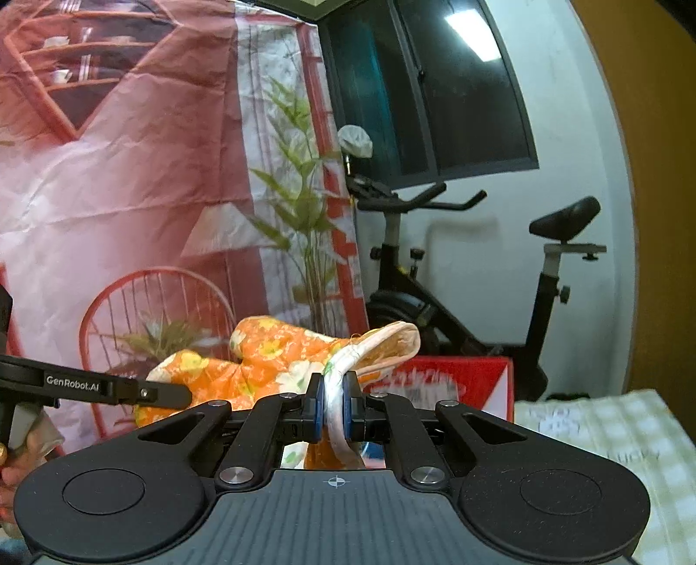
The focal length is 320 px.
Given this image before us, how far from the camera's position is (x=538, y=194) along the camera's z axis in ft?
3.281

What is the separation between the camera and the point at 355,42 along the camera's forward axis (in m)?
1.549

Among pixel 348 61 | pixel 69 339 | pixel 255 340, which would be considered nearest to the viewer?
pixel 255 340

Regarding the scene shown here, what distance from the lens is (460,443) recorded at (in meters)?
0.069

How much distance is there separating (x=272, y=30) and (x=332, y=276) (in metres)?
0.938

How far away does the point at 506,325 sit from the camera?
47.10 inches

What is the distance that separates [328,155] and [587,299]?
1092 mm

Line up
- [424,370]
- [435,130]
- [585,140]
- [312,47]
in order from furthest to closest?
[435,130] > [312,47] > [585,140] > [424,370]

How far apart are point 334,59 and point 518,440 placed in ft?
7.495

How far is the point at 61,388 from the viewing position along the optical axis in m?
0.129

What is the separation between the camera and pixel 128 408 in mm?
618

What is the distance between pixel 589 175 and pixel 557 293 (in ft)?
1.660

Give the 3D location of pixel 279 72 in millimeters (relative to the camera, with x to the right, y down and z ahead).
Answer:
(-181, -772, 874)

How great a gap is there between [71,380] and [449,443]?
0.613ft

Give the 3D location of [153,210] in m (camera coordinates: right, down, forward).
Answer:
(-0.418, -0.218, 0.653)

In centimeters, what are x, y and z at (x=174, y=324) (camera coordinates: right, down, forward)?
(-37.6, 5.0, 70.6)

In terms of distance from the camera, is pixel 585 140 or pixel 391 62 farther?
pixel 391 62

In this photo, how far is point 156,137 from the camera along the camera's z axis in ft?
2.071

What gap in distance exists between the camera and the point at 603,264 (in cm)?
87.3

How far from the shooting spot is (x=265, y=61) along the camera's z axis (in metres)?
0.830

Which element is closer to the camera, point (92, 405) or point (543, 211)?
point (92, 405)

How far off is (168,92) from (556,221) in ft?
3.599

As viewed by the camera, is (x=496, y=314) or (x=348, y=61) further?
(x=348, y=61)
